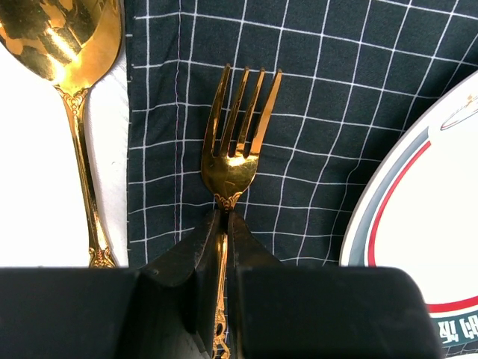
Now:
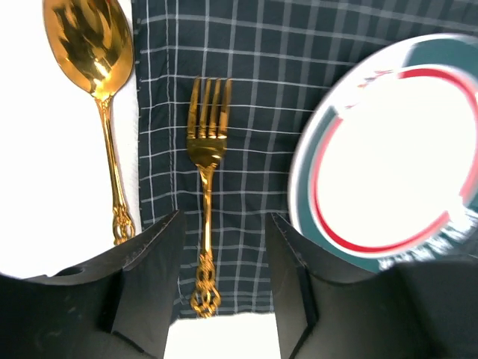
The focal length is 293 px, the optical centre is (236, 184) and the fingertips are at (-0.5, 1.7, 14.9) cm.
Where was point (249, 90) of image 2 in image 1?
[302, 93]
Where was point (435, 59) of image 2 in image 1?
out of view
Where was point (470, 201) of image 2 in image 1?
out of view
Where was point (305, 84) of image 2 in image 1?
[391, 88]
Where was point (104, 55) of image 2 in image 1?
[64, 20]
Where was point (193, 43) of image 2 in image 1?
[223, 10]
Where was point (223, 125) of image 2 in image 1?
[258, 141]
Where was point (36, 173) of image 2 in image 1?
out of view
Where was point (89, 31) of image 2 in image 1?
out of view
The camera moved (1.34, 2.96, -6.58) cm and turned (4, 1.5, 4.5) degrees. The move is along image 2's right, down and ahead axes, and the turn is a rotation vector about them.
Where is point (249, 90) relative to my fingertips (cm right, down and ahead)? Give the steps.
In image 1: (302, 93)
Lens distortion: small
With the camera's turn undone = (302, 93) rotated by (-4, -1.5, -4.5) degrees = (286, 111)
Shift in x = 286 - 249 = 37 px
Pixels from centre = 286 - 236 = 50 px
Depth = (focal length * move right - pixels from centre * move ahead) / shift = (293 * 1.34 - 50 * (-6.58)) / 37 = (392.62 - (-329)) / 37 = 721.62 / 37 = 19.5 cm
Right of the camera = (x - centre x) * depth / focal length = (249 - 236) * 19.5 / 293 = 0.9 cm
Down from the camera = (y - centre y) * depth / focal length = (90 - 184) * 19.5 / 293 = -6.3 cm
Offset = (right, down, depth) - fingertips = (0.9, -6.3, 19.5) - (-0.5, 1.7, 14.9) = (1.4, -8.0, 4.6) cm
Would the fingertips close on that exact spot? no
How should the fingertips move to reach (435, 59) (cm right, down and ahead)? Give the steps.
In image 1: out of view, so can't triangulate
Depth ~ 20.1 cm
Right of the camera ~ 13.9 cm
Down from the camera ~ -8.7 cm
Offset = (right, down, depth) - fingertips = (13.9, -8.7, 20.1) - (-0.5, 1.7, 14.9) = (14.4, -10.4, 5.2) cm
Would the fingertips close on that exact spot? no
